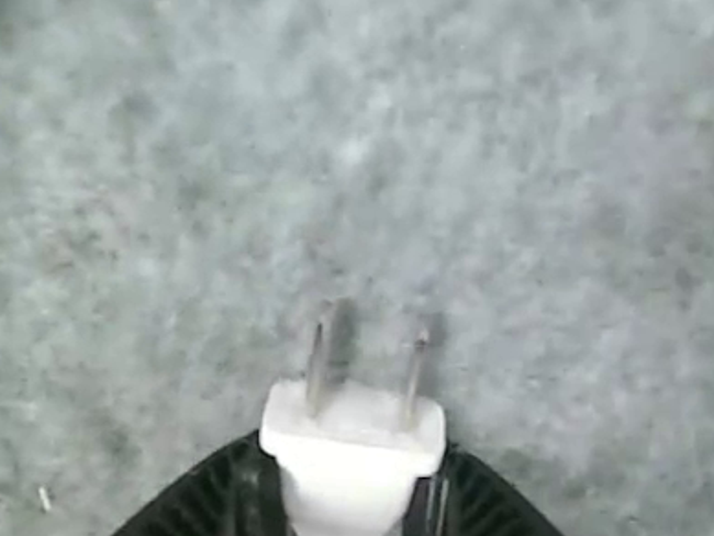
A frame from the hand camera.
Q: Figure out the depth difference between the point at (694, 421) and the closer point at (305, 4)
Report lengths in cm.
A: 2.3 cm
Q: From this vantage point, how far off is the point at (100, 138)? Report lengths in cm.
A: 10.4 cm
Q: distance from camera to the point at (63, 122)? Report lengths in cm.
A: 10.3 cm
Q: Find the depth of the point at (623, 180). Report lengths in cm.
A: 10.6 cm
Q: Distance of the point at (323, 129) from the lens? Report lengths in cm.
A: 10.3 cm
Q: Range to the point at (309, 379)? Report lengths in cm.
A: 11.4 cm
